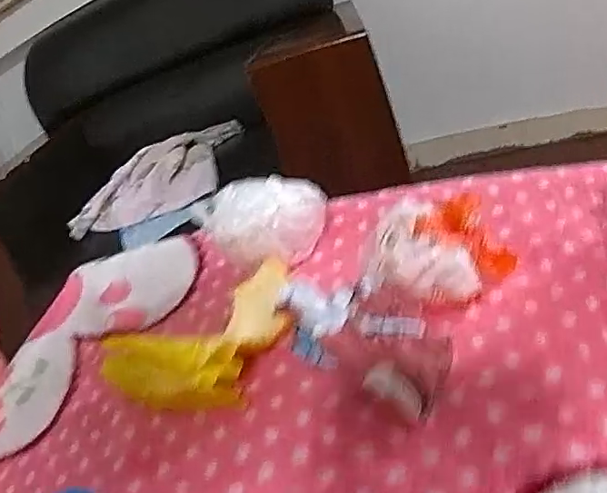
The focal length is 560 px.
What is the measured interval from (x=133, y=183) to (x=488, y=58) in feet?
3.302

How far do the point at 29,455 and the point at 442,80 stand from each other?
1.460 m

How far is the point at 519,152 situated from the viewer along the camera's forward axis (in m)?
1.536

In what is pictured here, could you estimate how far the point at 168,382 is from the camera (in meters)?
0.257

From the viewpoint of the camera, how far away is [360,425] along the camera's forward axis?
0.730 ft

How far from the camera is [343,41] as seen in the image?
745 millimetres

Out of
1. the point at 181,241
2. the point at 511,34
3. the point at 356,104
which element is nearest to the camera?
the point at 181,241

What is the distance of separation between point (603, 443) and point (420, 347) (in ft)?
0.263

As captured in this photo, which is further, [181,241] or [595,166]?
[181,241]

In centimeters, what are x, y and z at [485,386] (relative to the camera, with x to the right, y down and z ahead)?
(7.5, 5.5, 21.7)

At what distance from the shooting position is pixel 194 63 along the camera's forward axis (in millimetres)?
1299

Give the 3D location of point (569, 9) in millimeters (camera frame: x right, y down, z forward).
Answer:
(711, -700, 1336)

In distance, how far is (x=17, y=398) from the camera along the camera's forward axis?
34.2 cm

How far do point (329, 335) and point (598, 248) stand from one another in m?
0.150

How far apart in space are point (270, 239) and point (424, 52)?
1308mm

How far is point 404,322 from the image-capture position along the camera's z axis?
23.2 centimetres

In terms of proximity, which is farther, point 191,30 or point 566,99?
point 566,99

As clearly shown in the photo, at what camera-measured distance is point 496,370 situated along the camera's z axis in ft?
0.729

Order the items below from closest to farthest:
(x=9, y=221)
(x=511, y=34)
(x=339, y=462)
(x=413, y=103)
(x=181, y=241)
(x=339, y=462)
(x=181, y=241)
(x=9, y=221)
(x=511, y=34)
(x=413, y=103)

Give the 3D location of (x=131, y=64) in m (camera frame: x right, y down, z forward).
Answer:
(-0.416, -0.473, 1.306)

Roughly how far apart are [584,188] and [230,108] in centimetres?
105.7

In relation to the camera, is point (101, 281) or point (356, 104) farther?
point (356, 104)

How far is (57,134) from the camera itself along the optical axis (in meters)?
1.221
